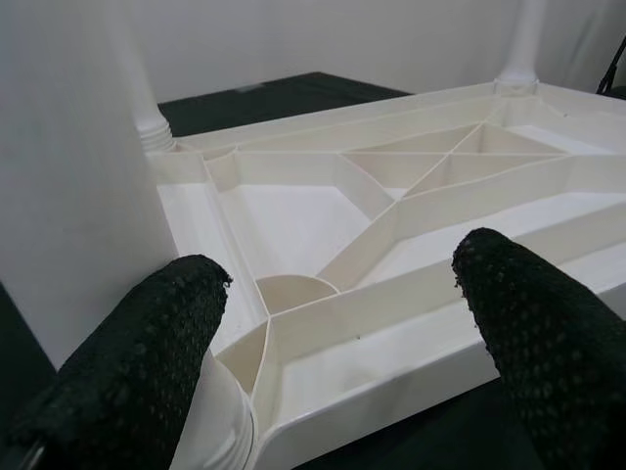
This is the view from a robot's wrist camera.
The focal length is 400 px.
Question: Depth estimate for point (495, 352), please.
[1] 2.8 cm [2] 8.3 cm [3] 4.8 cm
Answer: 2

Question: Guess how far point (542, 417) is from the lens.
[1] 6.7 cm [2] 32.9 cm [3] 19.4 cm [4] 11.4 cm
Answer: 1

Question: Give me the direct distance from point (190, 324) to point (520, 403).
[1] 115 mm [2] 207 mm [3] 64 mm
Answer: 3

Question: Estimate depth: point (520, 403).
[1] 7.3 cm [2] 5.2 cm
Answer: 1

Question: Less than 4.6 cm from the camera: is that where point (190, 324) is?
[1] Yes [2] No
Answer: 2

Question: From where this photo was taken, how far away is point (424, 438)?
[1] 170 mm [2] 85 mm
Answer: 1

